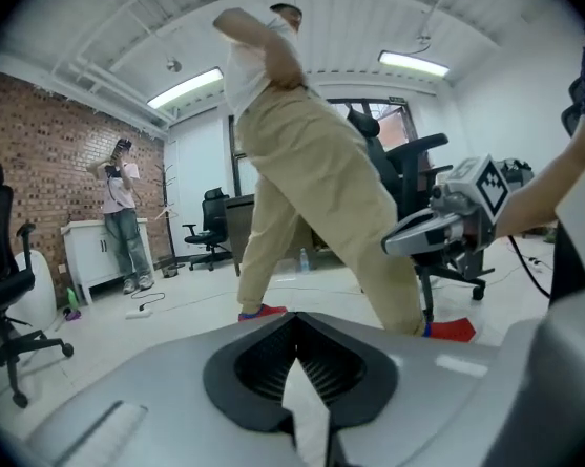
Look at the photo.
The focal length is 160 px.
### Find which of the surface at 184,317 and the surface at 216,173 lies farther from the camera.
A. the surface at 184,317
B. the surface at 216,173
B. the surface at 216,173

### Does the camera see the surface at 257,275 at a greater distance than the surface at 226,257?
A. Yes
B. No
B. No

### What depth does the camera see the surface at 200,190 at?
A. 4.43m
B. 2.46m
B. 2.46m

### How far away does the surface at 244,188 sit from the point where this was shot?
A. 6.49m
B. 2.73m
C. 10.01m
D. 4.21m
B. 2.73m

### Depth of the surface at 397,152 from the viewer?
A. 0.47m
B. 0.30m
A. 0.47m

